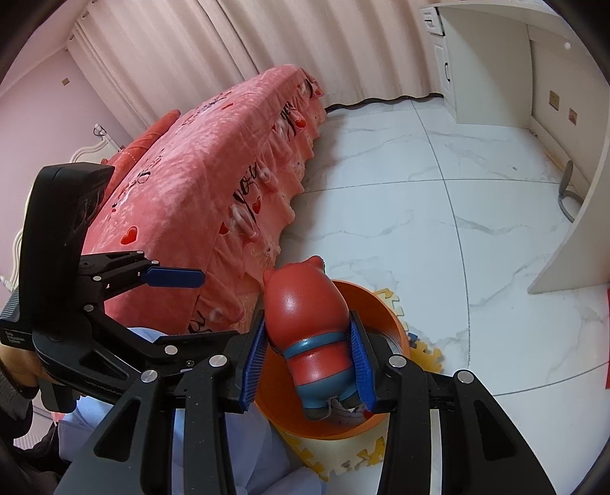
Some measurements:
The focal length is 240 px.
Prompt: Does the toy fit in 0.82 inches of space side to side? Answer yes or no.
Response: no

Prompt: What's the distance from my viewpoint to the yellow foam puzzle mat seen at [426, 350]?
Response: approx. 20 inches

